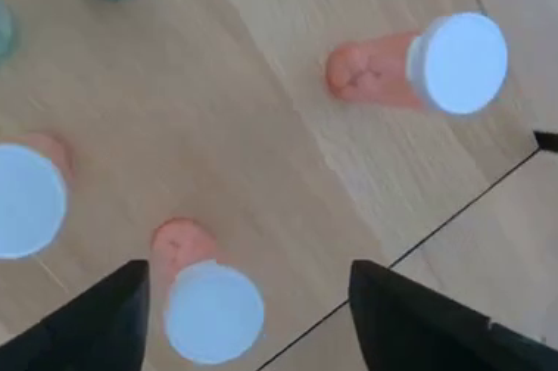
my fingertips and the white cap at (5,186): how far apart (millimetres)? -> ~60 millimetres.
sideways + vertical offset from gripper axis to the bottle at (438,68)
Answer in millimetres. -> 48 millimetres right and 44 millimetres up.
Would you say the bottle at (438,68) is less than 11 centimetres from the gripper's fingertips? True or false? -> True.
